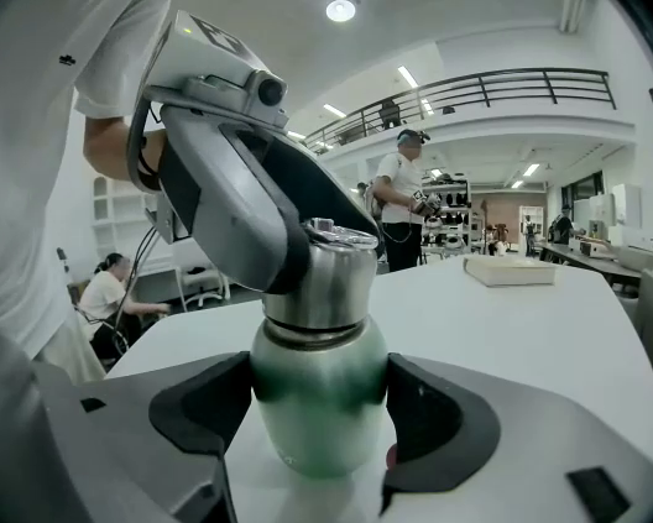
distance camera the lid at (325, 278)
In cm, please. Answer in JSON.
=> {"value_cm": 5.7}
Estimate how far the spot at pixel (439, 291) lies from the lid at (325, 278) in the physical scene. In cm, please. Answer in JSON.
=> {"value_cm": 39.4}
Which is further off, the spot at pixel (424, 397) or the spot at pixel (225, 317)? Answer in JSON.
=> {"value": "spot at pixel (225, 317)"}
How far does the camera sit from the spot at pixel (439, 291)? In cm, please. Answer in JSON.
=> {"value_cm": 36.4}
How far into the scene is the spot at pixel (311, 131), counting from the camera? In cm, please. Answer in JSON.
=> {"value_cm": 473.0}
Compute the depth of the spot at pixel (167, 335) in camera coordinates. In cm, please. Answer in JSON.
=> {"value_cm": 22.7}
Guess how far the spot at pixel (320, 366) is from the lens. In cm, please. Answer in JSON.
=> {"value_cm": 5.9}
